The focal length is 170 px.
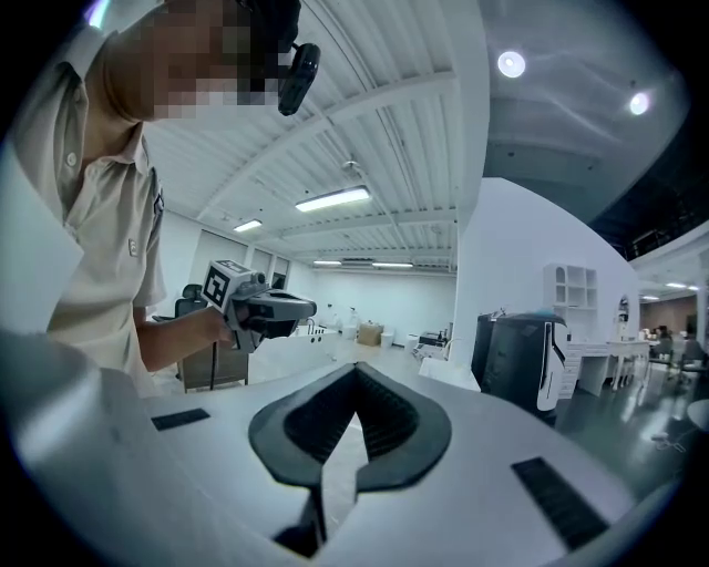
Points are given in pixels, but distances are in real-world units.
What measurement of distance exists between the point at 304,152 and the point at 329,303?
232.24 inches

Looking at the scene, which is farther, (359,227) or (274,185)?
(359,227)

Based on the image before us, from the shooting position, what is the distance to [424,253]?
164.08 inches

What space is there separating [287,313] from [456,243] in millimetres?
3899

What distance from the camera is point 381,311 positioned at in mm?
5934

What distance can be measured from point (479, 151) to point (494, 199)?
2.08 metres

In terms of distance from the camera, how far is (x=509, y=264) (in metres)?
2.14

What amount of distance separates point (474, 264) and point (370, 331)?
420.7 centimetres

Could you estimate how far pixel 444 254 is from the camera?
3.92 metres

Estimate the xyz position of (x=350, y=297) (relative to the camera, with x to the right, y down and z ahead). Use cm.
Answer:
(-23.2, 62.2, 658.5)

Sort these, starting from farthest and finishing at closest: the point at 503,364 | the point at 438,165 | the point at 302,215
the point at 302,215
the point at 438,165
the point at 503,364

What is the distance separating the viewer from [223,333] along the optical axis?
9.70 inches

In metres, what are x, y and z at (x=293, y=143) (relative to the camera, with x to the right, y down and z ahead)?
(-0.623, -1.361, 1.308)

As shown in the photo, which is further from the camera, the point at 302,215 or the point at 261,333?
the point at 302,215

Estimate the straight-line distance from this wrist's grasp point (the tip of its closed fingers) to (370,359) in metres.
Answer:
4.26

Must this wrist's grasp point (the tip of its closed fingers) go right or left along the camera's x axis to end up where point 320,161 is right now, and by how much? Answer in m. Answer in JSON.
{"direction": "left", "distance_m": 0.435}

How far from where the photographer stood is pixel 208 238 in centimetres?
402.2

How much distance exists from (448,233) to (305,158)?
2.89 m

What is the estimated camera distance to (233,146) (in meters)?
1.45

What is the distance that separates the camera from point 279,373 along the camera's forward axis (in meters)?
2.47

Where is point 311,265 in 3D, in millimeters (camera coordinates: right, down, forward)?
(-1974, -729, 7229)

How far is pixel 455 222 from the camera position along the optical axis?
2293mm

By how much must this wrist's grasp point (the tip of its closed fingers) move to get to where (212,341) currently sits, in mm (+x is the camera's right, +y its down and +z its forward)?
(-266, 61, 142)

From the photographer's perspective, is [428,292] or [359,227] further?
[428,292]

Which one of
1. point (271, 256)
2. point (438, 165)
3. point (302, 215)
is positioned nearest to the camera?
point (438, 165)

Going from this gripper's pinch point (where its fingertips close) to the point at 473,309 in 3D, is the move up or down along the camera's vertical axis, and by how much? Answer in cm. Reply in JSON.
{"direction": "down", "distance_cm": 25.4}

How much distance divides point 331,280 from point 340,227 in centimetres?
402.5
